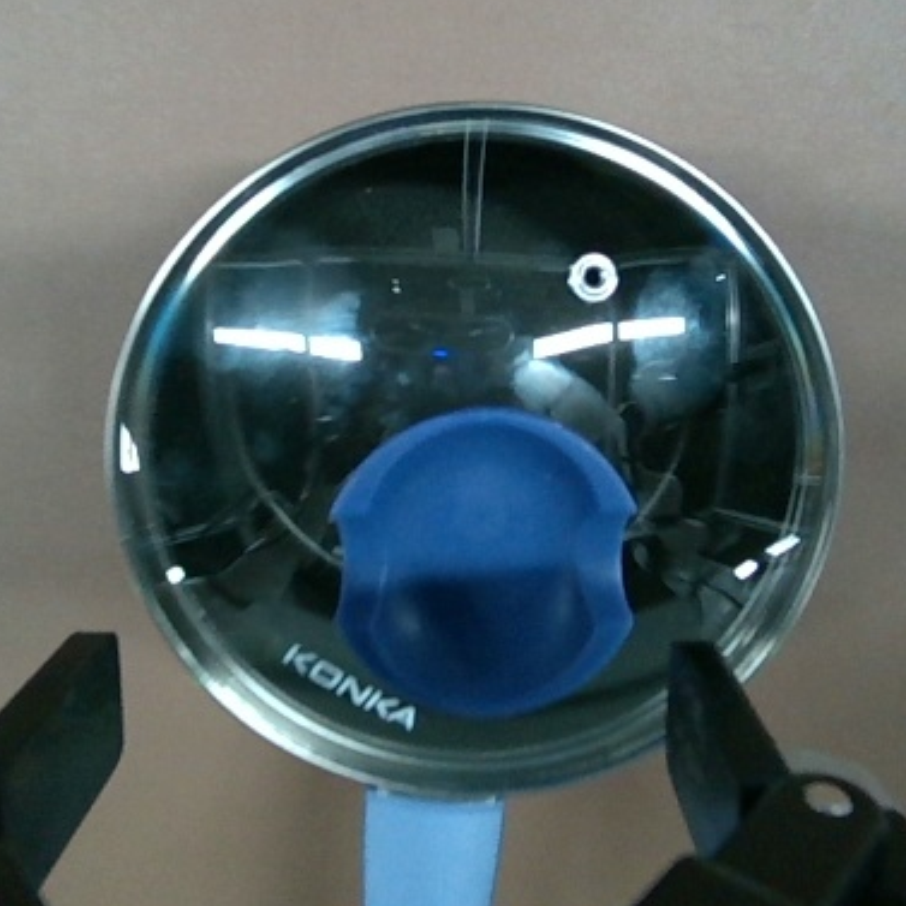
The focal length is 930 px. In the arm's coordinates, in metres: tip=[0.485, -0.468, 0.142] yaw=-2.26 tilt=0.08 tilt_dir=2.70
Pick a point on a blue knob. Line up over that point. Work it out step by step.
Blue knob: at (484, 565)
Spot straight below the gripper: (398, 664)
Gap right in the image ≈ 0.016 m
Gap up in the image ≈ 0.016 m
Image right, in the arm's axes = (cos(yaw), sin(yaw)) = (cos(-2.26), sin(-2.26)) = (-0.636, -0.772)
Image up, in the arm's axes = (-sin(yaw), cos(yaw)) = (0.772, -0.636)
Move = gap right × image right + gap up × image up = 0.016 × (-0.636, -0.772) + 0.016 × (0.772, -0.636) = (0.002, -0.023) m
Goal = tip + move = (0.485, -0.468) + (0.002, -0.023) = (0.487, -0.491) m
Distance to move = √(0.002² + (-0.023)²) = 0.023 m
Lined up before moving (within 0.02 m)? 0.023 ≥ 0.02, so no
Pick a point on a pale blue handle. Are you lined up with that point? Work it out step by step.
Pale blue handle: at (440, 859)
Spot straight below the gripper: (398, 664)
Gap right in the image ≈ 0.007 m
Gap up in the image ≈ -0.085 m
Image right, in the arm's axes = (cos(yaw), sin(yaw)) = (cos(-2.26), sin(-2.26)) = (-0.636, -0.772)
Image up, in the arm's axes = (-sin(yaw), cos(yaw)) = (0.772, -0.636)
Move = gap right × image right + gap up × image up = 0.007 × (-0.636, -0.772) + (-0.085) × (0.772, -0.636) = (-0.070, 0.049) m
Goal = tip + move = (0.485, -0.468) + (-0.070, 0.049) = (0.415, -0.419) m
Distance to move = √((-0.070)² + 0.049²) = 0.085 m
Lined up (within 0.02 m)? 0.085 ≥ 0.02, so no
